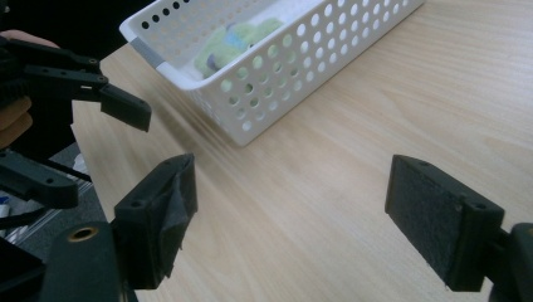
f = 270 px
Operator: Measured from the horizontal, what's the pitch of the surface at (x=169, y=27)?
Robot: 86°.
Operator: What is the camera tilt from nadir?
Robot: 40°.
